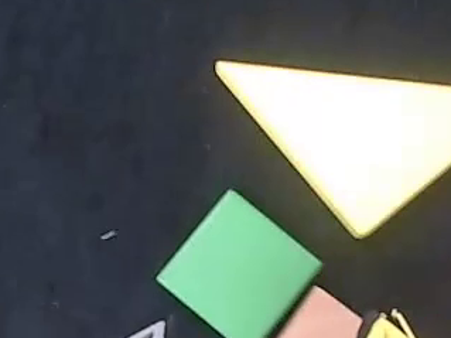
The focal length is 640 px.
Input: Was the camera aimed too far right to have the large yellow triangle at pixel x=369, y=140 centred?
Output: no
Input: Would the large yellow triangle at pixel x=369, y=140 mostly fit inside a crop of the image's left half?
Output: no
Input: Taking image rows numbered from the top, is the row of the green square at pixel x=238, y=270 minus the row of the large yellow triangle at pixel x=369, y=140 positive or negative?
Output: positive
